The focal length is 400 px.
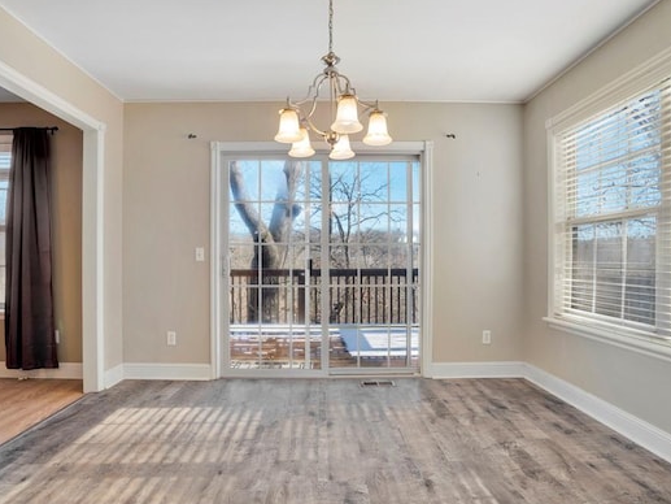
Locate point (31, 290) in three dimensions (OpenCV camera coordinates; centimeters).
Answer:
(-279, 35, 348)

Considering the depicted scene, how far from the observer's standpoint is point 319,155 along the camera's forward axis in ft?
12.6

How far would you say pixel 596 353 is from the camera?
2930 mm

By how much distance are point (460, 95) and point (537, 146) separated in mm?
830

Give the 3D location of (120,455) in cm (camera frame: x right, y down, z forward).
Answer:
(-127, 119, 223)

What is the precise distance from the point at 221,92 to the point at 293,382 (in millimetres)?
2719

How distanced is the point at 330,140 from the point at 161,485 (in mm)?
1992

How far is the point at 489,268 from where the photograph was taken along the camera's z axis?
3846mm

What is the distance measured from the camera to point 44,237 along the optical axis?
352 centimetres

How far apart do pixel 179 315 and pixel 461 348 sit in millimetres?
2708

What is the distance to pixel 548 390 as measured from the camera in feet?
11.3

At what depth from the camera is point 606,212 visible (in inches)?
115

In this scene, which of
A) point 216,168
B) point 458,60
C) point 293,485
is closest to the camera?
point 293,485

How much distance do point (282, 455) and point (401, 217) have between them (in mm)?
2423

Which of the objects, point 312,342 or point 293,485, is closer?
point 293,485

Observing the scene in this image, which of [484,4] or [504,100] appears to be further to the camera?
[504,100]

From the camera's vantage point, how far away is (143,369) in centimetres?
365

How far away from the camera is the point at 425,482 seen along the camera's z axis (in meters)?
2.03

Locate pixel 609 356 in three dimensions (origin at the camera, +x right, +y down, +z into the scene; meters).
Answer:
(1.88, 0.72, 2.80)

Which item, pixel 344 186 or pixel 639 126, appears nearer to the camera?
pixel 639 126

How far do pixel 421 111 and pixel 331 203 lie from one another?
1209 millimetres

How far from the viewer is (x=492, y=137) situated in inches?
152

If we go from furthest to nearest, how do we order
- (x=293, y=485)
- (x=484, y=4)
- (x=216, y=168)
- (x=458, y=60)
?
(x=216, y=168)
(x=458, y=60)
(x=484, y=4)
(x=293, y=485)
